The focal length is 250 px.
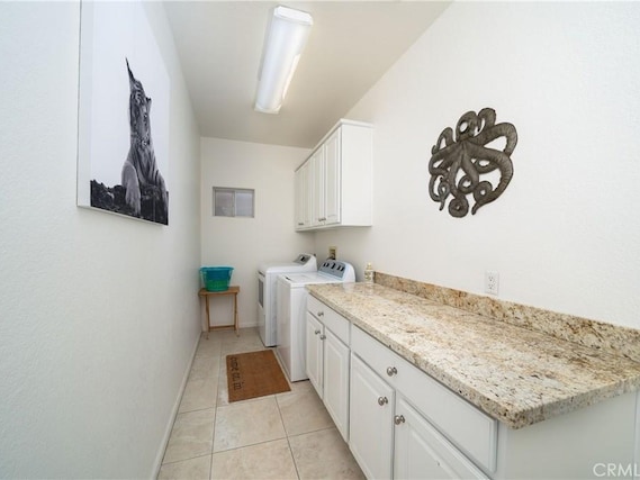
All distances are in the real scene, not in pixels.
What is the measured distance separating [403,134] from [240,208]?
245cm

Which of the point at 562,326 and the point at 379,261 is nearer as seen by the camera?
the point at 562,326

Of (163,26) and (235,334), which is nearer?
(163,26)

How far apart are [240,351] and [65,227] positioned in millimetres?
2473

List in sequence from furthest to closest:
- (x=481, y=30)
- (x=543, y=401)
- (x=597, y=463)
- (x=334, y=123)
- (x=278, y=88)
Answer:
1. (x=334, y=123)
2. (x=278, y=88)
3. (x=481, y=30)
4. (x=597, y=463)
5. (x=543, y=401)

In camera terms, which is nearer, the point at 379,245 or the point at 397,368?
the point at 397,368

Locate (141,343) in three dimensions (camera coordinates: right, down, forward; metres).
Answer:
(-0.82, 0.48, 1.13)

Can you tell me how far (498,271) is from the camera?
1.21 meters

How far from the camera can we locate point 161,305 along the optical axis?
4.78ft

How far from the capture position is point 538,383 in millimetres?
673

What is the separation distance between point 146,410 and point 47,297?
0.95 meters

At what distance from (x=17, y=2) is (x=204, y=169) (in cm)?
300

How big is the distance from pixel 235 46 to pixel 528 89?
1788 mm

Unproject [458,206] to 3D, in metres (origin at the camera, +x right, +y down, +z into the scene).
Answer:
(0.78, -0.19, 1.41)

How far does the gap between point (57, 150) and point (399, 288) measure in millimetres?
1848

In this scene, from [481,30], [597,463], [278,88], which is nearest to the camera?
[597,463]

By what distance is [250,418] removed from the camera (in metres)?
1.72

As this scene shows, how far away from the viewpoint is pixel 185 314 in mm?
2158

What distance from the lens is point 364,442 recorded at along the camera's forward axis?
118 cm

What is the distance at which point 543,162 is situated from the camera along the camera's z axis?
1034 mm

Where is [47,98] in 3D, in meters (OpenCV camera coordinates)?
(-0.64, -0.33, 0.57)

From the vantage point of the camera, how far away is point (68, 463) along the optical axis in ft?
2.09

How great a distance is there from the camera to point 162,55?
1.39 m
